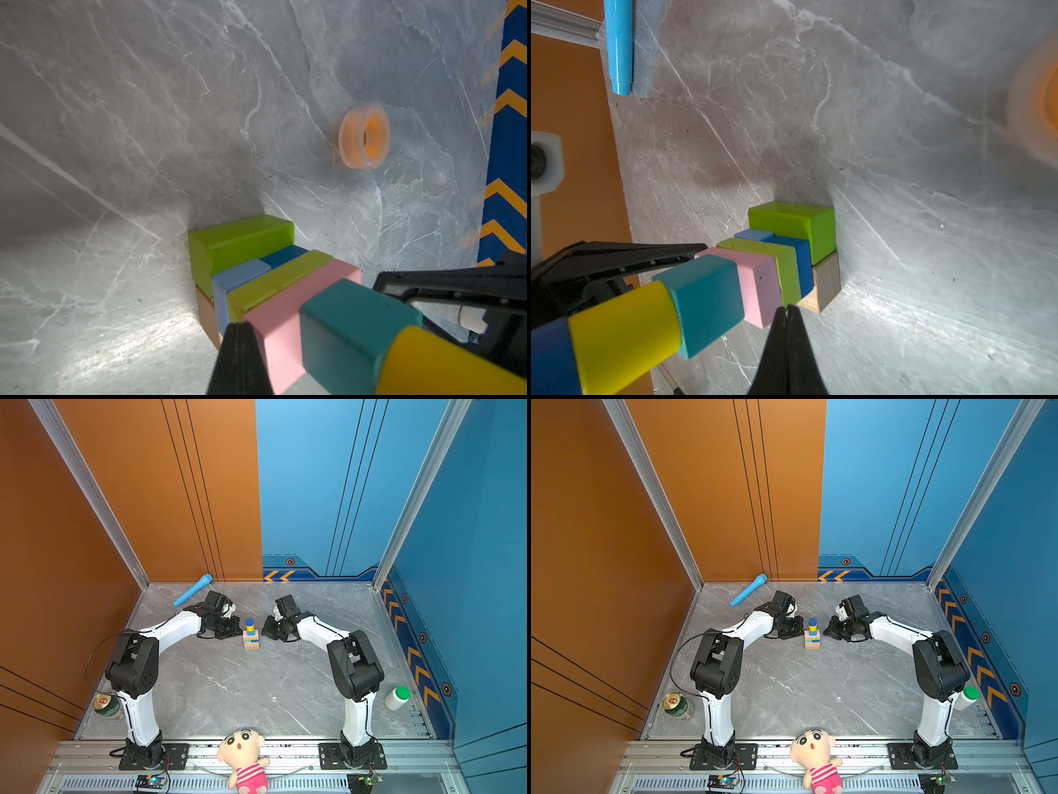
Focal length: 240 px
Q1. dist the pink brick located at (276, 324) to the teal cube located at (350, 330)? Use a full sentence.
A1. A straight line from the pink brick located at (276, 324) to the teal cube located at (350, 330) would be 0.026 m long.

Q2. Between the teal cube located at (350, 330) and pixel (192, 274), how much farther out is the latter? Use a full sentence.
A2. With the teal cube located at (350, 330) set to zero depth, pixel (192, 274) sits at 0.063 m.

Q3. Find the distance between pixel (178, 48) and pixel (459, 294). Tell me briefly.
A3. The 3D distance between pixel (178, 48) and pixel (459, 294) comes to 0.184 m.

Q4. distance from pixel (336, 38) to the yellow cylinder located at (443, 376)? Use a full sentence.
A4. Between pixel (336, 38) and the yellow cylinder located at (443, 376), the distance is 0.216 m.

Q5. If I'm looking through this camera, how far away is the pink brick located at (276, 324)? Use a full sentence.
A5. The pink brick located at (276, 324) lies at roughly 0.092 m from the camera.

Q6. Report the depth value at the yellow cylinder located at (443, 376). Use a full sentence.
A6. From the viewpoint of this photo, the yellow cylinder located at (443, 376) is 0.068 m away.

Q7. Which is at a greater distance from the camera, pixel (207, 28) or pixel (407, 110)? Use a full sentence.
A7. From the camera's viewpoint, the farther of pixel (207, 28) and pixel (407, 110) is pixel (407, 110).

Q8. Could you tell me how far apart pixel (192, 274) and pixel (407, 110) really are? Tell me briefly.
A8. The Euclidean distance from pixel (192, 274) to pixel (407, 110) measures 0.285 m.

